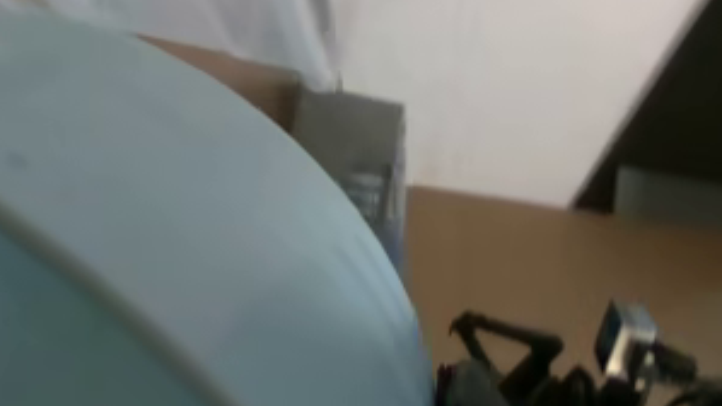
What's the range from the camera to the spot at pixel (467,114), in inches?
=> ~39.8 inches
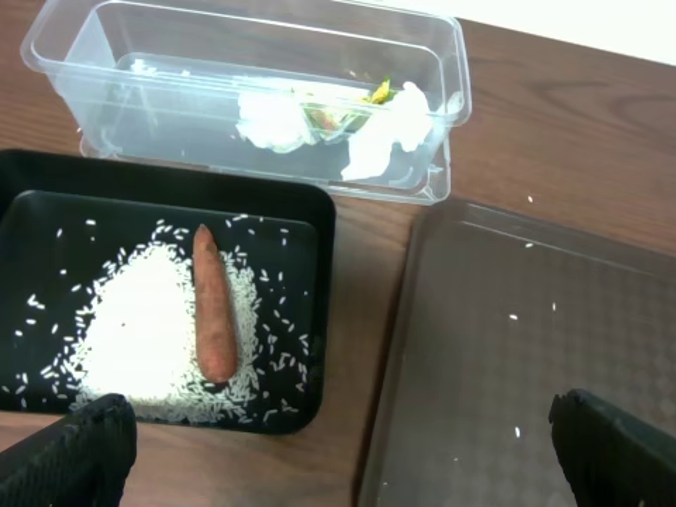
What's the range from the camera to the orange carrot seen at (213,313), in inches?
=> ~12.4 inches
